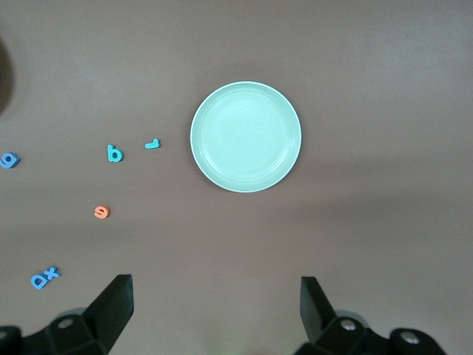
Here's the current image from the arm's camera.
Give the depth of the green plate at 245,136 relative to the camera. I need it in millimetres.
approx. 531 millimetres
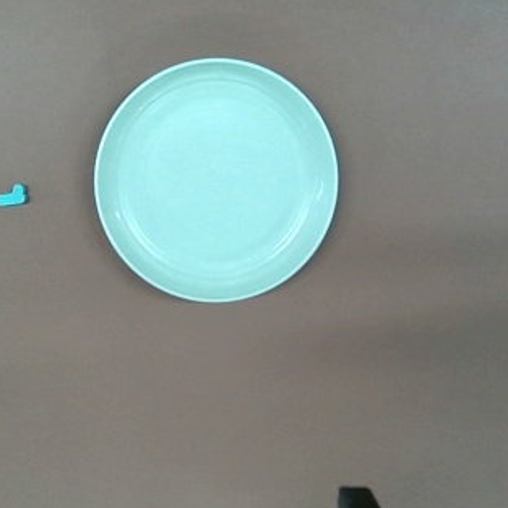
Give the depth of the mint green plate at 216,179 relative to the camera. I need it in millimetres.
approx. 531 millimetres
